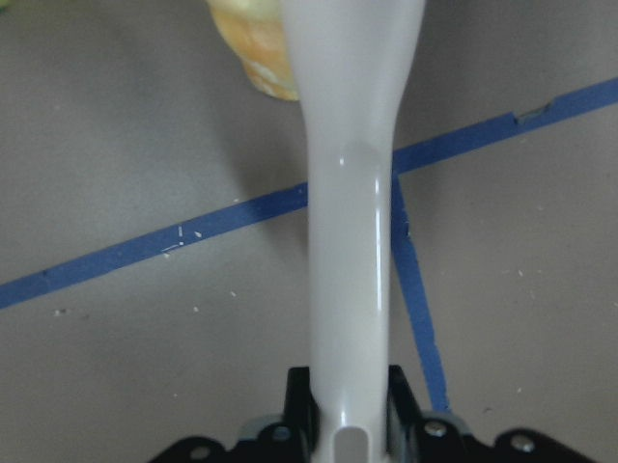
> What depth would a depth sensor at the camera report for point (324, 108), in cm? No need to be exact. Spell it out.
twelve centimetres
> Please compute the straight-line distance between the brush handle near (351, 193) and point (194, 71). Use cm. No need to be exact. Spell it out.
eight centimetres
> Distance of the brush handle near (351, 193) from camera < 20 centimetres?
yes
